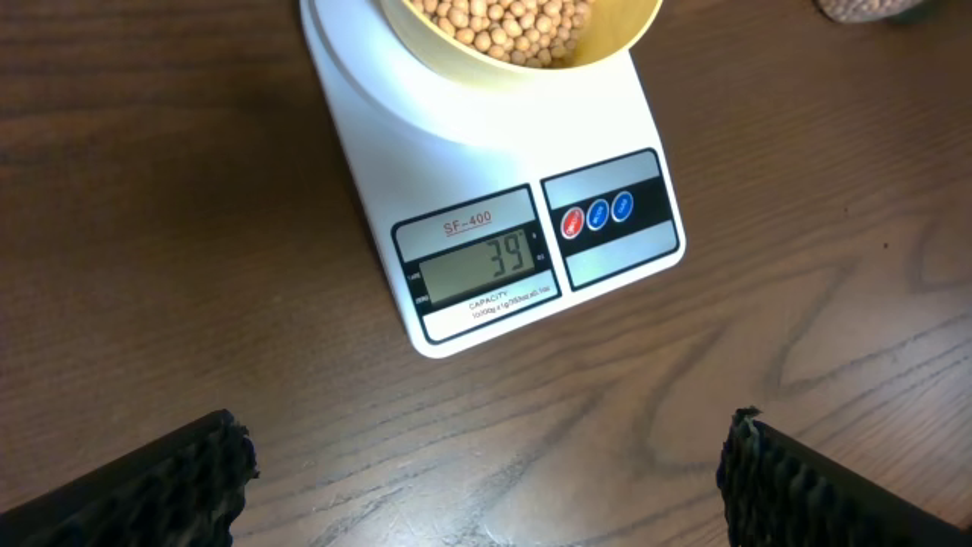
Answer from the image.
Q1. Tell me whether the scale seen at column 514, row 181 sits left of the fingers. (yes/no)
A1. No

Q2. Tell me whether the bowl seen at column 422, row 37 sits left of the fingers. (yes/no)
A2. Yes

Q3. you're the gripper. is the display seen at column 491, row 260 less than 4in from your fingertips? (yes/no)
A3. No

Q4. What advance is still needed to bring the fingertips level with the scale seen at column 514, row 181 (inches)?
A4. Approximately 5.9in

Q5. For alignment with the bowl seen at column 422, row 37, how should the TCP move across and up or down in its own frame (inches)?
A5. 0.9in left / 2.8in up

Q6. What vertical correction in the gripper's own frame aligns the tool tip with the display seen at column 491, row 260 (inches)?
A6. 0.8in down

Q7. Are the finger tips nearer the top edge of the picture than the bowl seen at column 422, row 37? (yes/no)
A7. No

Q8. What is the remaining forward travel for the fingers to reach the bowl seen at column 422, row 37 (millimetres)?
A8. Approximately 117mm

